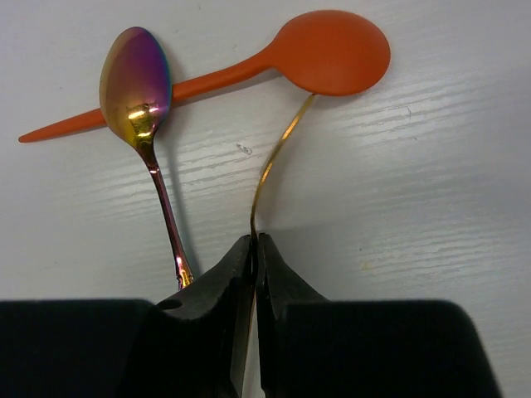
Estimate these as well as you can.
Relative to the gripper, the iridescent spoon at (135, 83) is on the left.
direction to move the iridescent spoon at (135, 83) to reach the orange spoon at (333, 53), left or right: right
